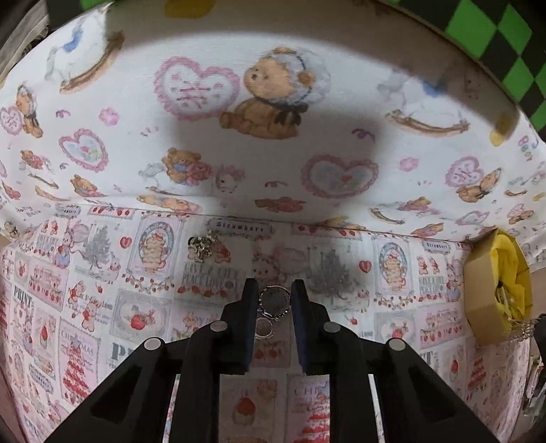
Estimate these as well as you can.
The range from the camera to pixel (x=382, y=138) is 7.4 centimetres.
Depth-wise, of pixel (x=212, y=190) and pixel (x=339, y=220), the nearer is pixel (x=212, y=190).
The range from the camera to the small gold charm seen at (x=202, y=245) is 13.4 centimetres.
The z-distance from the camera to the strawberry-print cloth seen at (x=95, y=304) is 10.3 centimetres.
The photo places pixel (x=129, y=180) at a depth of 9.8 centimetres.
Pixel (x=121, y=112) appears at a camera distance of 6.2 centimetres.
